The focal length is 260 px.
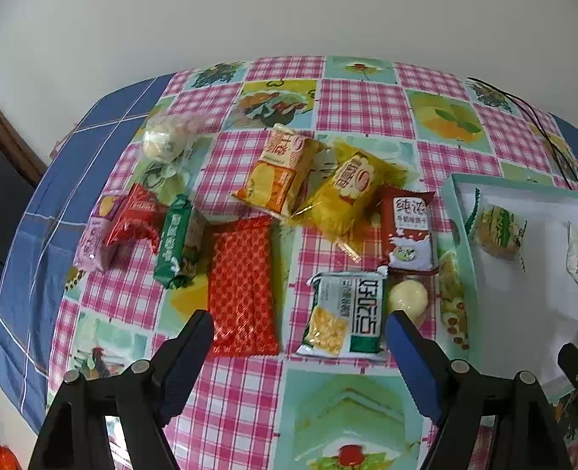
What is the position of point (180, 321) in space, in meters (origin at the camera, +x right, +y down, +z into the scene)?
(-0.097, 0.075, 0.209)

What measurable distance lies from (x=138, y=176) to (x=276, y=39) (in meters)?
0.33

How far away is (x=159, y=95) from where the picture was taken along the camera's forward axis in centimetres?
40.3

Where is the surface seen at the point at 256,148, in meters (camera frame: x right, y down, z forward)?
(-0.039, -0.102, 0.294)

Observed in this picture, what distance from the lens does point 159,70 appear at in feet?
1.45

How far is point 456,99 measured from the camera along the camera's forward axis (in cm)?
30.7

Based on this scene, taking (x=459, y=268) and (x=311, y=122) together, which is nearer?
(x=459, y=268)

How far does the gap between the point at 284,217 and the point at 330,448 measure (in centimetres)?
19.3

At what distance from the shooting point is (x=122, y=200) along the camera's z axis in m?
0.25

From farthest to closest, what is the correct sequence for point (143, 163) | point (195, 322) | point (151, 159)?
1. point (143, 163)
2. point (151, 159)
3. point (195, 322)

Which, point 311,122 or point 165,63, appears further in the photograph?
point 165,63

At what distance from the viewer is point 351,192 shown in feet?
0.64

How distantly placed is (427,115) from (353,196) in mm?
212

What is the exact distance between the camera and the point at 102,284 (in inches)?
9.26

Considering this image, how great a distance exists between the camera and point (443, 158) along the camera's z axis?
26.2 centimetres

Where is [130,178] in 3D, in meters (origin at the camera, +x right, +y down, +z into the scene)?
(-0.218, -0.079, 0.305)

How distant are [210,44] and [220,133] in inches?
10.04

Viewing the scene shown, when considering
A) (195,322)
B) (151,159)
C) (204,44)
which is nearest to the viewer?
(195,322)

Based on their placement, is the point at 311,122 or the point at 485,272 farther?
the point at 311,122

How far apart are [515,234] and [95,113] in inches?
31.00

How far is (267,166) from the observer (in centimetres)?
23.4

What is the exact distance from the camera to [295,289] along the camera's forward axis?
0.21m

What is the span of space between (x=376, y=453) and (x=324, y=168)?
269mm
